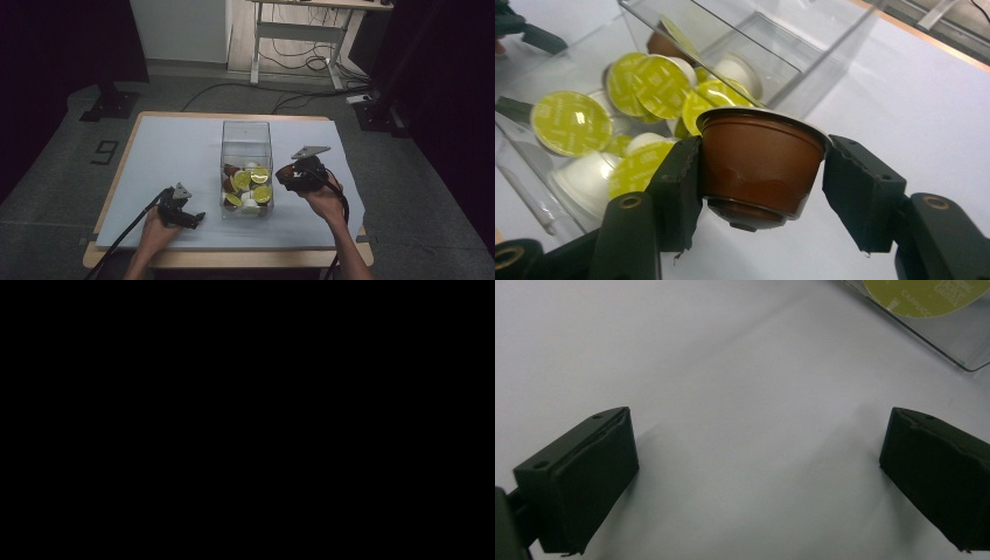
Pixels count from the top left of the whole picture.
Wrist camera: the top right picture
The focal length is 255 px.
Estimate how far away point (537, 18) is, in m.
0.34
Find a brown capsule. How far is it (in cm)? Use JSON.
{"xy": [758, 169], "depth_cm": 7.7}
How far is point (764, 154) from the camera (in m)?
0.08
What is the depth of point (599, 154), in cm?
17.2
